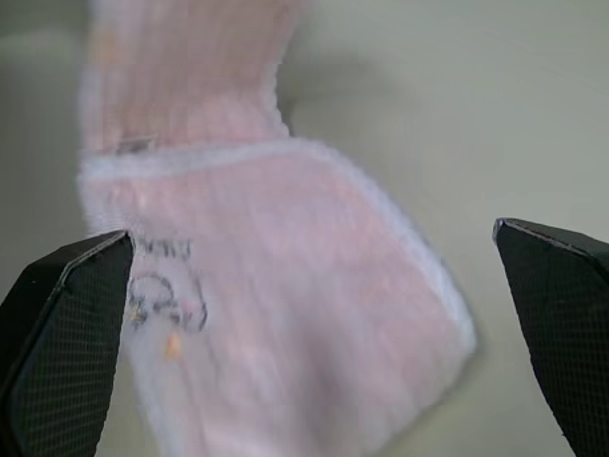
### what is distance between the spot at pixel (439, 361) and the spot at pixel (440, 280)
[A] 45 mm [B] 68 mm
A

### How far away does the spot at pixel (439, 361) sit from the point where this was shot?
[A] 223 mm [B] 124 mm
A

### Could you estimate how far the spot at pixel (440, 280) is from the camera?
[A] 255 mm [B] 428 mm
A

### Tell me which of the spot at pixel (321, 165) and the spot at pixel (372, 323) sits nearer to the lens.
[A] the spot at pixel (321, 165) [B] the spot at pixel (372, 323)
B

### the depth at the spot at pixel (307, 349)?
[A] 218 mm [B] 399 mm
A

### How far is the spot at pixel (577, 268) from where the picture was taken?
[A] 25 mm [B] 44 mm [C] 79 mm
C

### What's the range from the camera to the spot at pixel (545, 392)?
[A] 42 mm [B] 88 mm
B

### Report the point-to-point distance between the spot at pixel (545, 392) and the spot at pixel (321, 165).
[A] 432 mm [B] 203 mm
B

